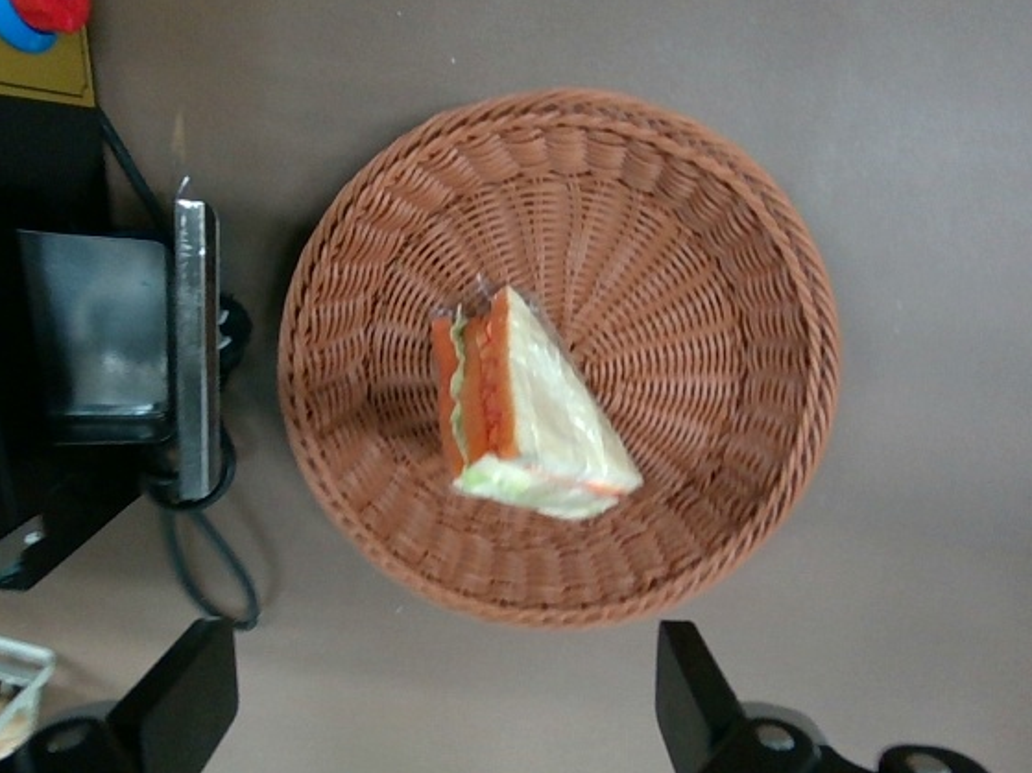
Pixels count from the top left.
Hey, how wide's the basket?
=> about 11.3 in
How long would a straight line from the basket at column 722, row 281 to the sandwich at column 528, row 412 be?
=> about 5.9 in
